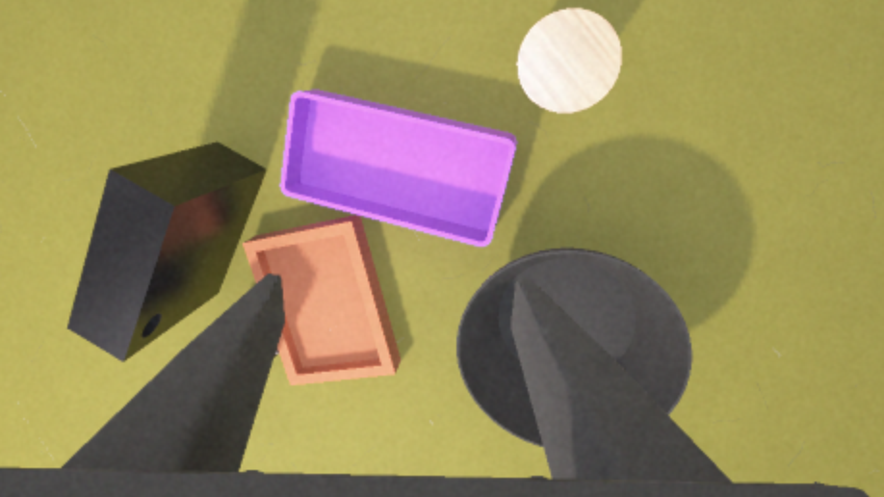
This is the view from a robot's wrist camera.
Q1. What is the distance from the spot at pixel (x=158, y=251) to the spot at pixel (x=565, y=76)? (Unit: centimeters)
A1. around 16 cm

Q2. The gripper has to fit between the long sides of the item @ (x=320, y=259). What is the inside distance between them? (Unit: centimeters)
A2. around 5 cm

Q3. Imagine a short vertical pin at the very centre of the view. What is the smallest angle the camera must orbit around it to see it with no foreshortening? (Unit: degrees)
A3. around 69°

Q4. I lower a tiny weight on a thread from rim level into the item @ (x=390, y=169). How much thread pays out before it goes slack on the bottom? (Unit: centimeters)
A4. around 2 cm

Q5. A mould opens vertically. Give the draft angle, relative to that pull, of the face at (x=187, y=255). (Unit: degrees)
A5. around 0°

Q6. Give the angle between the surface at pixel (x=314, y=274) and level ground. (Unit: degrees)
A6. around 0°

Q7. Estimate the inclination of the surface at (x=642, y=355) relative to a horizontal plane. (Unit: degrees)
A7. around 61°

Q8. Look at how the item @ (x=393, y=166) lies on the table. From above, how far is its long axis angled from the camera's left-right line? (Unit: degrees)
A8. around 12°

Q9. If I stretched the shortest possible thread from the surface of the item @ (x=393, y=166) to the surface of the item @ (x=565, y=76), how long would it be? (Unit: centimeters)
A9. around 2 cm

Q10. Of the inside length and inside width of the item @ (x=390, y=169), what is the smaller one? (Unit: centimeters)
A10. around 4 cm

